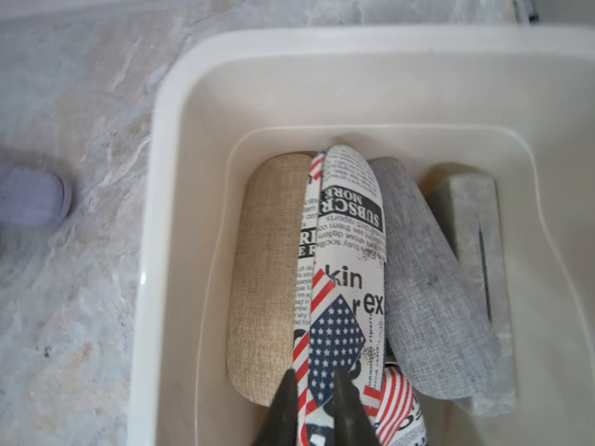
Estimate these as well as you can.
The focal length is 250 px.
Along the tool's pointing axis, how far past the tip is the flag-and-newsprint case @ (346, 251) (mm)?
47
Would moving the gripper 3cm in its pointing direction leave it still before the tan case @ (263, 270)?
yes
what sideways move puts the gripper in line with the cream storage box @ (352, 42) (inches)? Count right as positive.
0.7
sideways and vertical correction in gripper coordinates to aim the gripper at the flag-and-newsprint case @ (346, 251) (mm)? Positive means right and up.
(16, 25)
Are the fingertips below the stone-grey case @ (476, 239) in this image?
yes
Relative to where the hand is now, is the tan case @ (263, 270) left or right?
left
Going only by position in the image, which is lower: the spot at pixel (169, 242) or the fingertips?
the fingertips
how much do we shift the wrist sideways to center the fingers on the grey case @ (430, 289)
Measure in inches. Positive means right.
3.0
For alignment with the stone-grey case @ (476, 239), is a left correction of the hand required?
no
